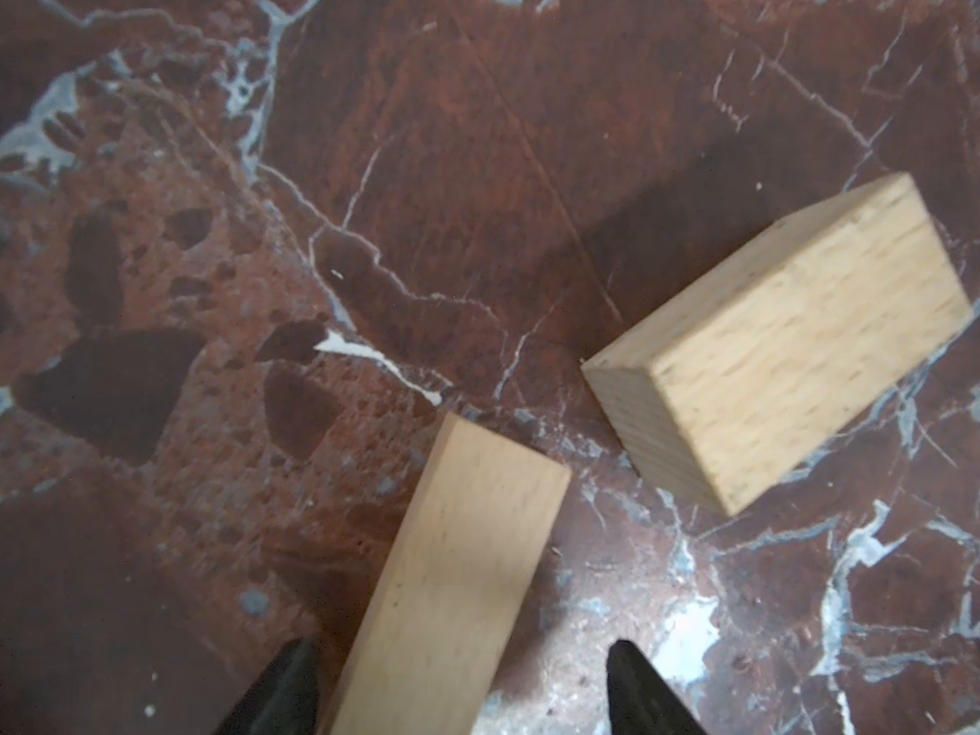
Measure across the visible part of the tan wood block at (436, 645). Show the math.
Real size: about 2.6 cm
Edge pixels: (364, 617), (495, 668)
Apparent size = sqrt((495 - 364)^2 + (668 - 617)^2) = 141 px
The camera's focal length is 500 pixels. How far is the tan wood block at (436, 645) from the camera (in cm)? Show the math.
Depth = focal length * real size / apparent size = 500 * 2.6 / 141 = 9.2 cm
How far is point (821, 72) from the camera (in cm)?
11.8
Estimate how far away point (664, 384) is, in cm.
8.1
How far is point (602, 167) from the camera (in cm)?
10.9
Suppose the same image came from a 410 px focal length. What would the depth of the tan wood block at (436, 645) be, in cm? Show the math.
Depth = focal length * real size / apparent size = 410 * 2.6 / 141 = 7.6 cm
